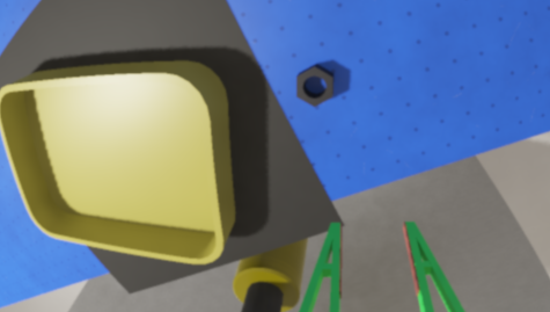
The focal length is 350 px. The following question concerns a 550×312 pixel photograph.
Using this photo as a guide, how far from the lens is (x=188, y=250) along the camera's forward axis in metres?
0.391

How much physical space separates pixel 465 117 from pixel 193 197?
12.00 inches

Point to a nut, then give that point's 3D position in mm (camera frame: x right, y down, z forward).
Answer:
(307, 93), at (28, -56, 312)

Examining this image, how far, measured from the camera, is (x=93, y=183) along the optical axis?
421 mm

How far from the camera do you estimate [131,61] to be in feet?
1.120

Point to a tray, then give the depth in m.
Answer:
[124, 157], 0.392 m

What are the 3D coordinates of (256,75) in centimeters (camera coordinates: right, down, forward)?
(-1.9, -7.5, 32.5)

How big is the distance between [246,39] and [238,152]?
116 millimetres

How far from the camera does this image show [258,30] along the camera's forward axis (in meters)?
0.306

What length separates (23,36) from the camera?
35.0 cm

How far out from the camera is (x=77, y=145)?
0.399 metres

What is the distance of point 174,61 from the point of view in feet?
1.092

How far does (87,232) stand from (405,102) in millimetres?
419

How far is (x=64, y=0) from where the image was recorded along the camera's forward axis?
1.058 feet

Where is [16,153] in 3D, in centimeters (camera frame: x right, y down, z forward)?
(-34.6, -1.4, 38.2)
